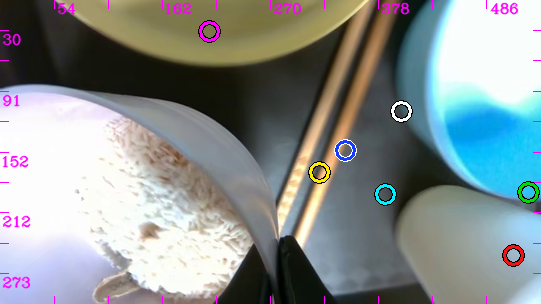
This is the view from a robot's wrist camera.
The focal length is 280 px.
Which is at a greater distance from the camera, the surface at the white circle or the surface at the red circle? the surface at the white circle
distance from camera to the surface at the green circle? approx. 0.121 m
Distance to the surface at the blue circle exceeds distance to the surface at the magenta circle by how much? approx. 0.025 m
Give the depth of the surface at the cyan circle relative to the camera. approx. 0.168 m
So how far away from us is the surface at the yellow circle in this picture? approx. 0.158 m
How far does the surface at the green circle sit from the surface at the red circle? approx. 0.034 m
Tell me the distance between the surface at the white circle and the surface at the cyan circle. approx. 0.051 m
